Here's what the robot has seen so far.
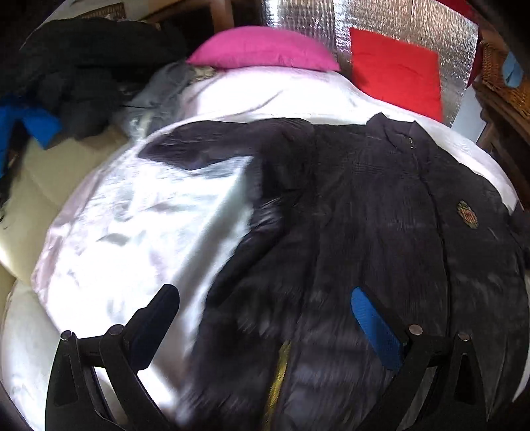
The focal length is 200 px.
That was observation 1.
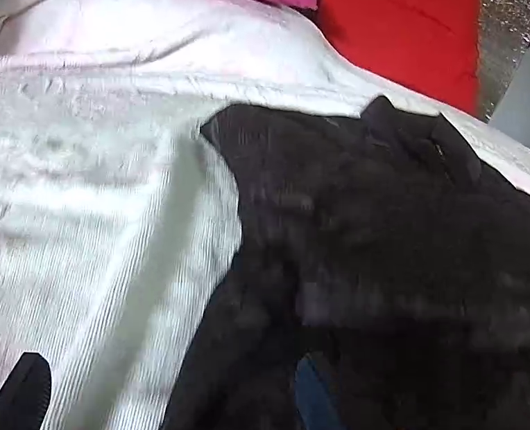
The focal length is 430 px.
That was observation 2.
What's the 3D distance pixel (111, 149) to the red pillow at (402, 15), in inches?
30.2
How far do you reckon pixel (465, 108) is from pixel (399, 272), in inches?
29.3
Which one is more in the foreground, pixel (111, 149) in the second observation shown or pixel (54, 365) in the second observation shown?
pixel (54, 365) in the second observation shown
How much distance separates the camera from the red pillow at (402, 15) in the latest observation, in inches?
32.5
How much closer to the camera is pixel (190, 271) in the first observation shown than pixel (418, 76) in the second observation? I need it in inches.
24.1
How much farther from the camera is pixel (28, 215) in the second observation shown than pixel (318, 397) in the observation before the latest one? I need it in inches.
4.9
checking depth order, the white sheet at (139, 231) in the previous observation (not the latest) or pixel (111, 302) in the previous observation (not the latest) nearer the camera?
pixel (111, 302) in the previous observation (not the latest)
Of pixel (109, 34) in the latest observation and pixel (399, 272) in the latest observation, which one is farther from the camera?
pixel (109, 34) in the latest observation
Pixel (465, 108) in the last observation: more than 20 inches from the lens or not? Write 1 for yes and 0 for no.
1
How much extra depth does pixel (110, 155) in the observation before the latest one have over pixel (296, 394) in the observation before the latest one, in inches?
10.8
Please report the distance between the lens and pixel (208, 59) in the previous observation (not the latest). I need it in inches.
16.1
